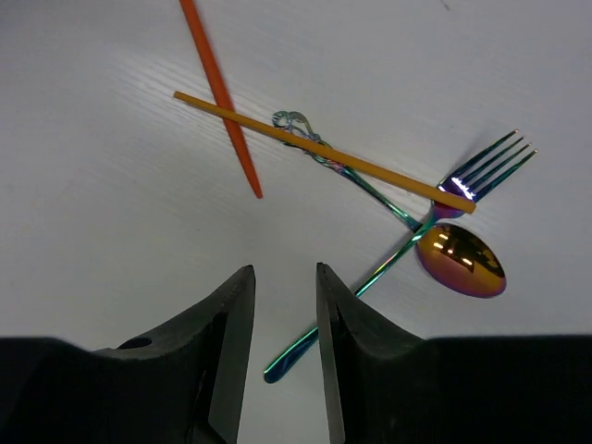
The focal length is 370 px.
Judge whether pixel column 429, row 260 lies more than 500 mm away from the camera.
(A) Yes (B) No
B

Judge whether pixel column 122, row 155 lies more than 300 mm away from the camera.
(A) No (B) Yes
A

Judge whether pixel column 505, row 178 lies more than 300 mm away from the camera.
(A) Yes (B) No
B

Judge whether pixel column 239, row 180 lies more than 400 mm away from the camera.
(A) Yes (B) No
B

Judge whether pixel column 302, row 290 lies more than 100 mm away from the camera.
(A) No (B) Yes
B

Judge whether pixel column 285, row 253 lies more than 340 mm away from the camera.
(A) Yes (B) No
B

